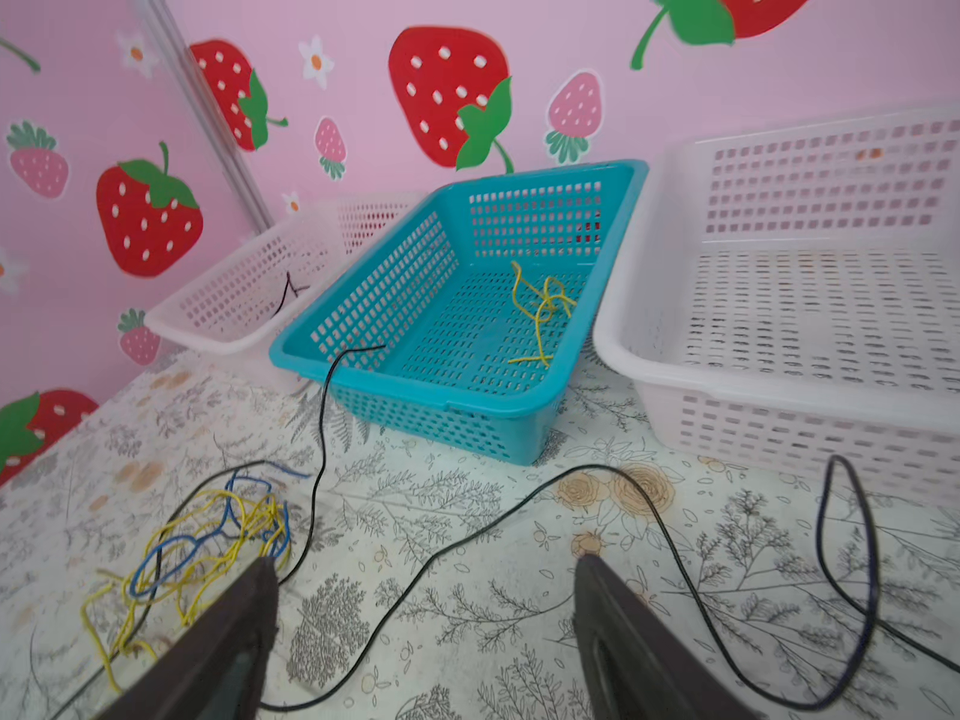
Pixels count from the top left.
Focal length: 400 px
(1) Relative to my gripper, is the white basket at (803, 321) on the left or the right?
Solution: Right.
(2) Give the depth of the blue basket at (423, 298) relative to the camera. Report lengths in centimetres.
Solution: 50.8 centimeters.
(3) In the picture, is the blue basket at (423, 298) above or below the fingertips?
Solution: Above.
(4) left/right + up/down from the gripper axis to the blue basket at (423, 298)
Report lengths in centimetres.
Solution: Right 0.1 centimeters, down 8.6 centimeters.
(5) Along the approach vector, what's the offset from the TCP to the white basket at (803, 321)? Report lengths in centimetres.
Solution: 24.0 centimeters.
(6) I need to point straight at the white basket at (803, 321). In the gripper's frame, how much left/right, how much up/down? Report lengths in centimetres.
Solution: Right 31.3 centimeters, down 4.1 centimeters.
